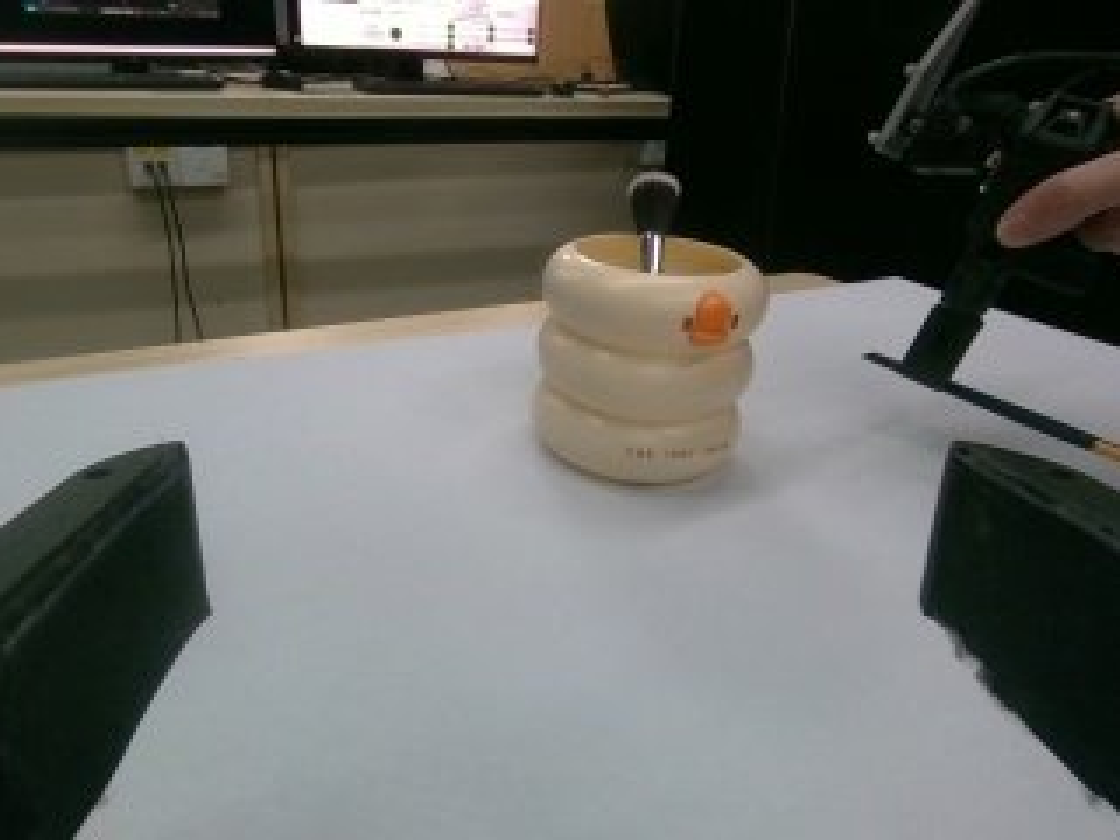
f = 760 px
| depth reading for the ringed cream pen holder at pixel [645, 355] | 0.322 metres |
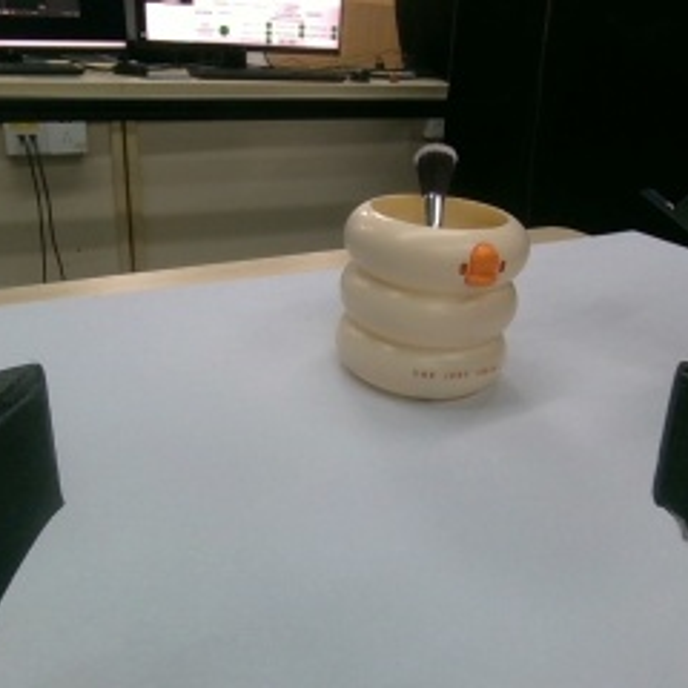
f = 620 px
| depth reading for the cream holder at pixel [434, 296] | 0.322 metres |
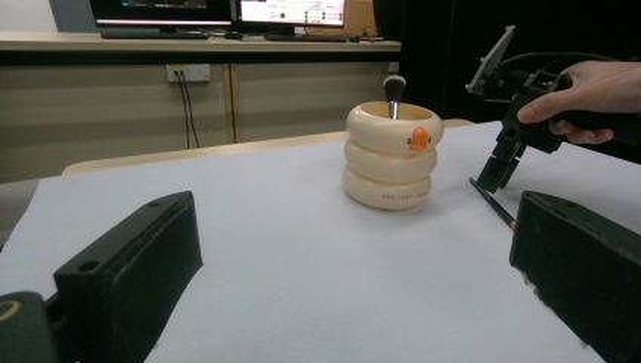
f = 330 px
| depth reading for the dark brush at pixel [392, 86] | 0.368 metres |
